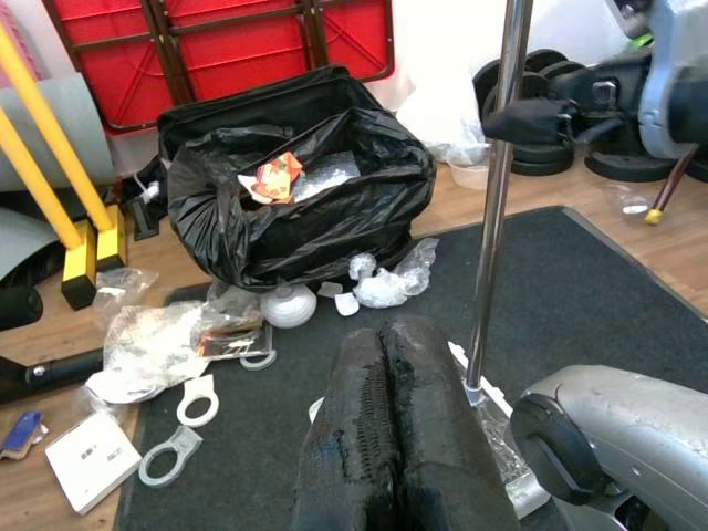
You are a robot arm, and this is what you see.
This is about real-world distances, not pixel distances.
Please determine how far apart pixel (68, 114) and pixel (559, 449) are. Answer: 118.2 cm
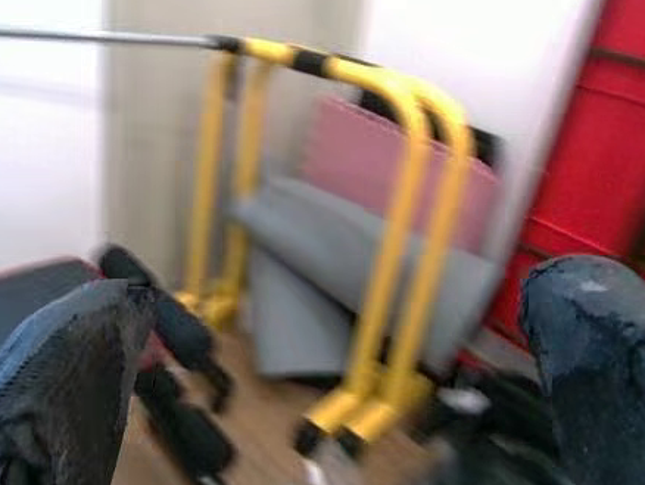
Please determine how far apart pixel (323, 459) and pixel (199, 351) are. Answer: 51.1 cm
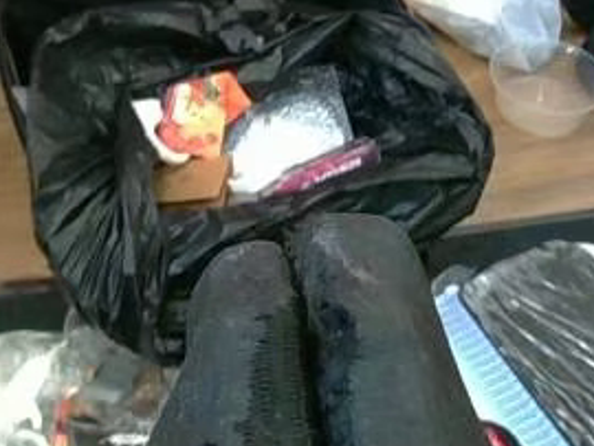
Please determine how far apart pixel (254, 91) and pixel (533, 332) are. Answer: 55.2 cm
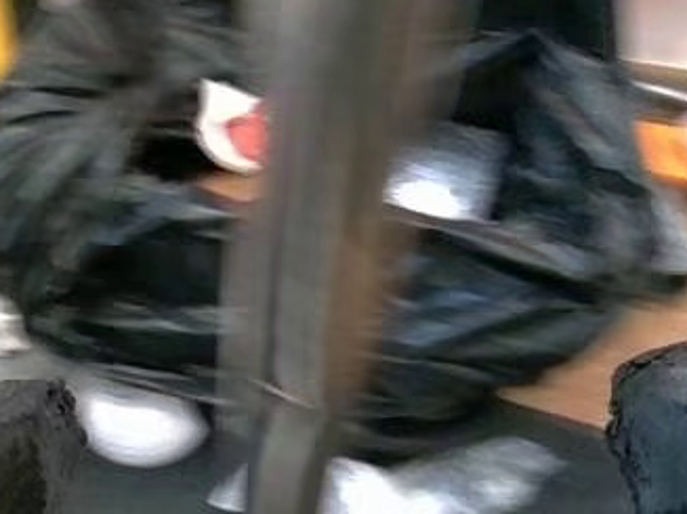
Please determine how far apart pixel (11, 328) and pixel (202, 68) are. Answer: 31.1 cm
